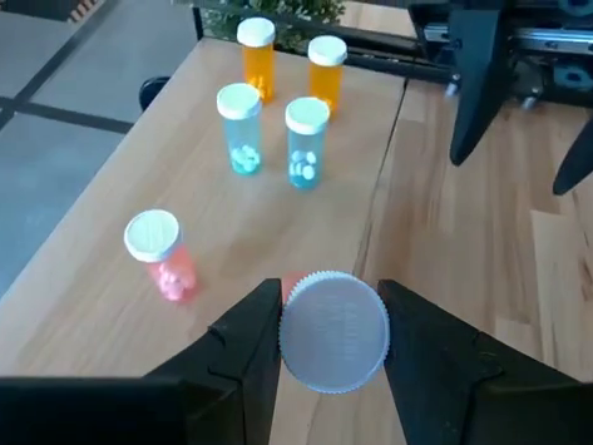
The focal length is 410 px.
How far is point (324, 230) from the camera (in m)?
0.273
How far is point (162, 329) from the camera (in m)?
0.234
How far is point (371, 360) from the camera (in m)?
0.091
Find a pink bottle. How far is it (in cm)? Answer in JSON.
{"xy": [153, 233], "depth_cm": 19.7}
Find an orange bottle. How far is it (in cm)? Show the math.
Pixel: (326, 45)
Endpoints: (309, 74), (341, 74)
Apparent size = 341 - 309 = 32 px
Physical size ≈ 2.4 cm
Depth = focal length · physical size / apparent size = 410 · 2.4 / 32 = 30.8 cm
